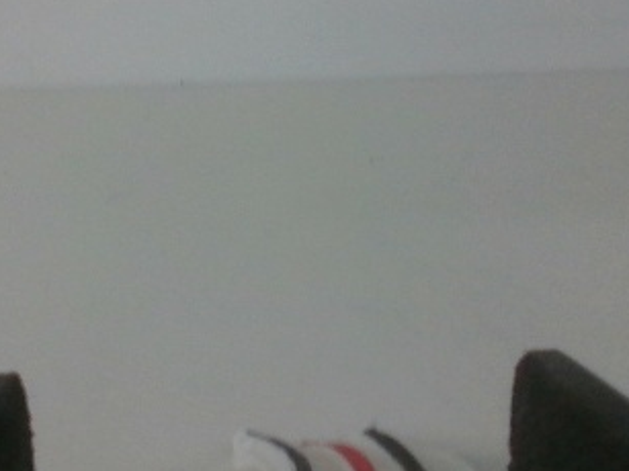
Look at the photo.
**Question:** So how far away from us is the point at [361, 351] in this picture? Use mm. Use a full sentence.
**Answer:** Relative to the camera, the point at [361, 351] sits at a depth of 392 millimetres.

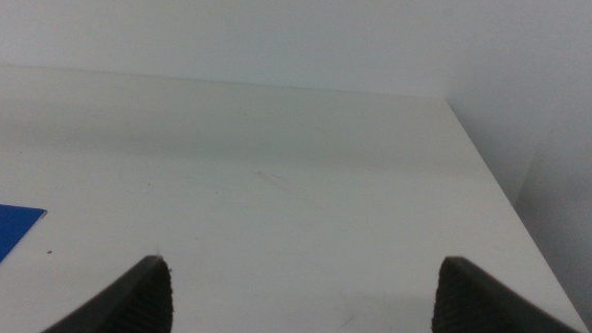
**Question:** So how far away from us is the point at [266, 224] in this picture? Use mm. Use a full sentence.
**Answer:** Relative to the camera, the point at [266, 224] sits at a depth of 378 millimetres.

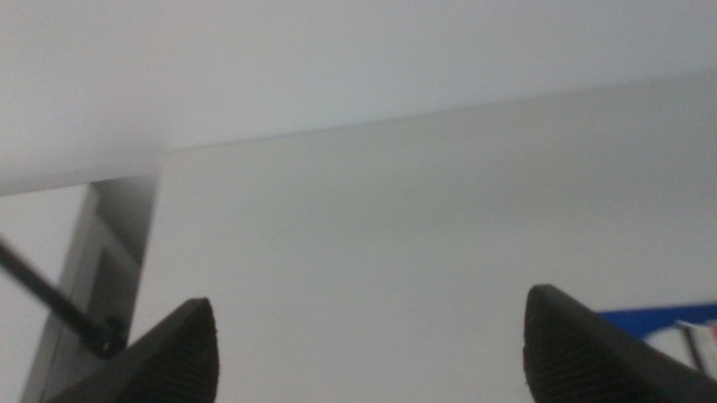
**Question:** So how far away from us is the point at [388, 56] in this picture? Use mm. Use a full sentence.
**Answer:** Relative to the camera, the point at [388, 56] sits at a depth of 583 millimetres.

